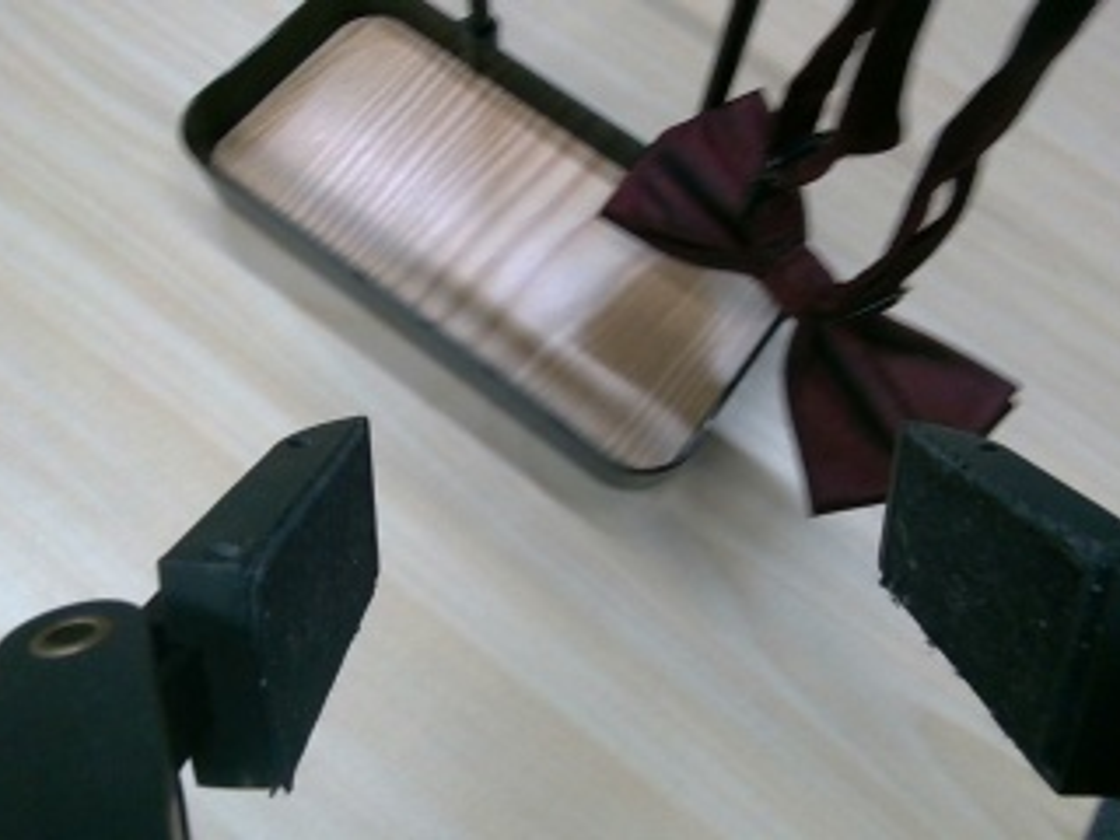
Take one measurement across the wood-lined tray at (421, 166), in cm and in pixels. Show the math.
Actual size ~ 20.1 cm
Opposite edges: (261, 46), (730, 390)
Size in the image = sqrt((730 - 261)**2 + (390 - 46)**2) = 582 px
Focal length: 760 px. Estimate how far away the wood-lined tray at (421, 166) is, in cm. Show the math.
Depth = focal length * actual size / size in the image = 760 * 20.1 / 582 = 26.2 cm
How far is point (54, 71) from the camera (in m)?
0.28
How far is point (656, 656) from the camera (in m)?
0.23
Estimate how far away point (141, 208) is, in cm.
27.0
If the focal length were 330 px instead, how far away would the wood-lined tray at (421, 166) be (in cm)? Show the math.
Depth = focal length * actual size / size in the image = 330 * 20.1 / 582 = 11.4 cm
